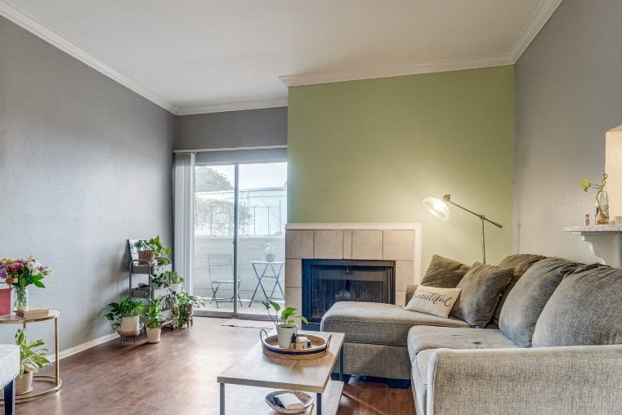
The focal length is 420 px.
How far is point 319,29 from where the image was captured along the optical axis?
353 cm

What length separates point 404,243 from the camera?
14.0 ft

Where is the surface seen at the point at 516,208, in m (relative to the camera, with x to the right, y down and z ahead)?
(1.87, 0.03, 4.07)

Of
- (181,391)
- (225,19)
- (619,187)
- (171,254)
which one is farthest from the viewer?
(171,254)

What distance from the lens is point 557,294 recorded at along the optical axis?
2064 millimetres

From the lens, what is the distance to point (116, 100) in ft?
14.0

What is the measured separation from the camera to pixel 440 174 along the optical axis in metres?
4.32

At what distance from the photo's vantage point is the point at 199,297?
5.30m

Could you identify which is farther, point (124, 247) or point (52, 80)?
point (124, 247)

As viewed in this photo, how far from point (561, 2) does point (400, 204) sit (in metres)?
2.01

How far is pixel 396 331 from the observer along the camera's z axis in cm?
294

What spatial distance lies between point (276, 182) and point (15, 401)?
3540mm

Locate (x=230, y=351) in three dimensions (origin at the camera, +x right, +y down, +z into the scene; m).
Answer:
(-0.75, 1.33, 3.74)

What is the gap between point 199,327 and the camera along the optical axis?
4.73m

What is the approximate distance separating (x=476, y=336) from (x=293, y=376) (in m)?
1.32

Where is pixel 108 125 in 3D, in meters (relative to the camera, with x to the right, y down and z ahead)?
(-2.05, -0.82, 4.14)

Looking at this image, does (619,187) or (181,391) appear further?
(181,391)

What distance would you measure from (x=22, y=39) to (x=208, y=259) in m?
3.14

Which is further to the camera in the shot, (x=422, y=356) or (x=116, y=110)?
(x=116, y=110)

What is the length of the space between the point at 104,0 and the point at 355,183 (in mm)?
2722

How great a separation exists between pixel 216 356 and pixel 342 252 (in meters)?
1.63

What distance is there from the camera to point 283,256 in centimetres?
528

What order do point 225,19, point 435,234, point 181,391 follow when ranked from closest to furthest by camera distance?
point 181,391 < point 225,19 < point 435,234
